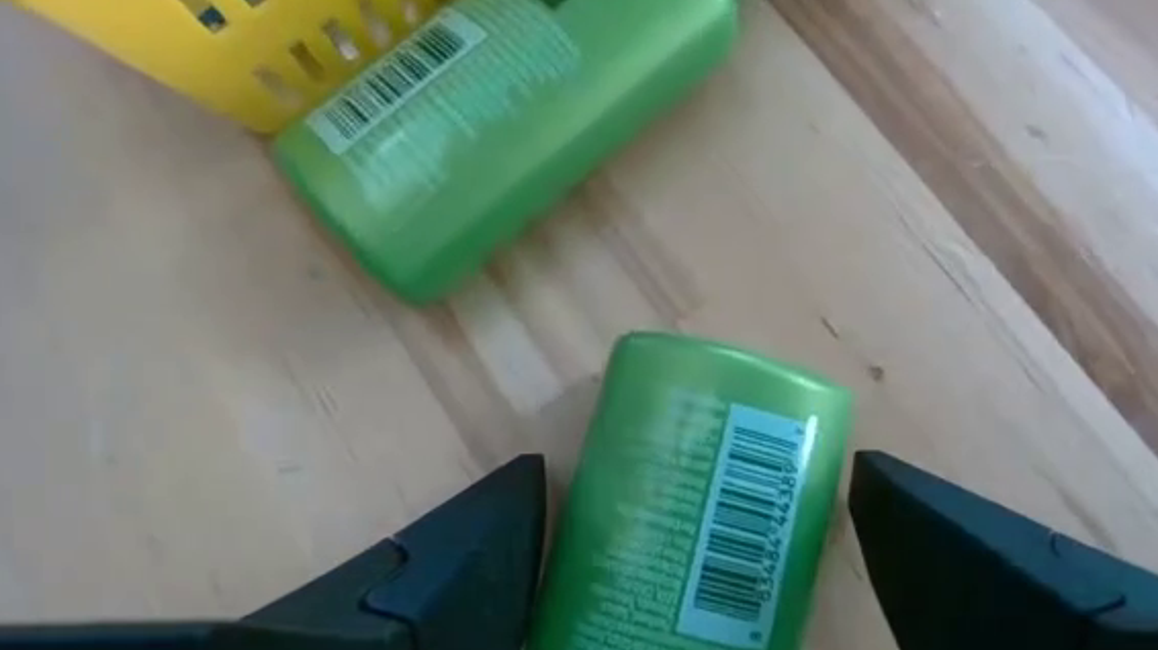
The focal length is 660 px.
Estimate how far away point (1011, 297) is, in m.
0.120
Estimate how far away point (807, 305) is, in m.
0.121
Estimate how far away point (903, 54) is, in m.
0.132
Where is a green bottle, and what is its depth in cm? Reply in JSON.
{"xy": [663, 648], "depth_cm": 8.5}
